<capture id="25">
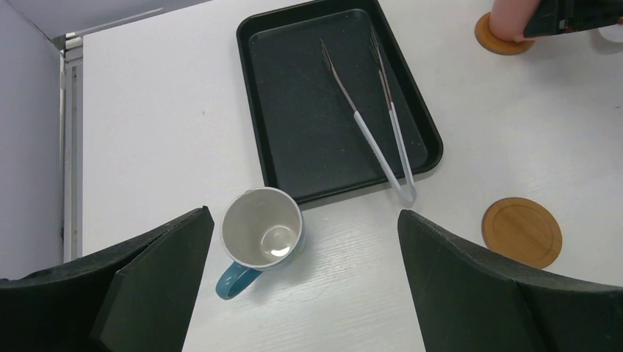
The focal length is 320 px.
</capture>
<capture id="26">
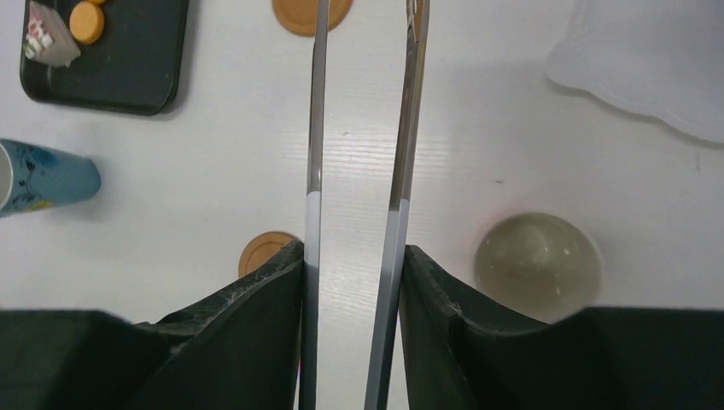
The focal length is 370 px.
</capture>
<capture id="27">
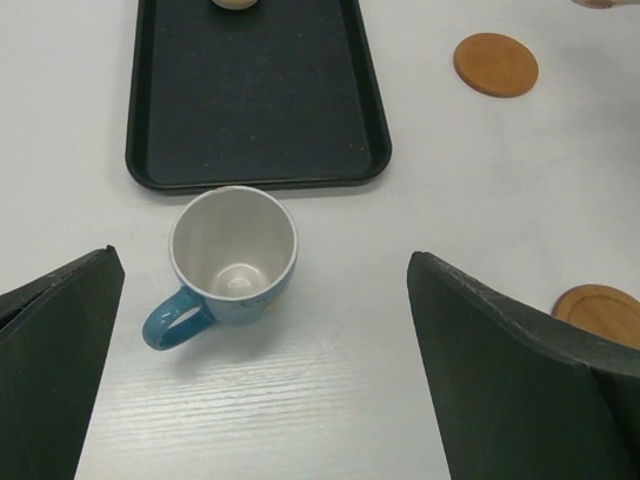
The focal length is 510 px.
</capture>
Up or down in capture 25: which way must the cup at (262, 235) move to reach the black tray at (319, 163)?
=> Up
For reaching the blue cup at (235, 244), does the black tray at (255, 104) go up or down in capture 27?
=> Down
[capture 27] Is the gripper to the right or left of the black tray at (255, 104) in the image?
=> Right
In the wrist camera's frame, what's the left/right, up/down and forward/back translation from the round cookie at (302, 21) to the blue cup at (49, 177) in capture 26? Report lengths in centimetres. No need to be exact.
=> 28cm to the left, 16cm down, 2cm forward
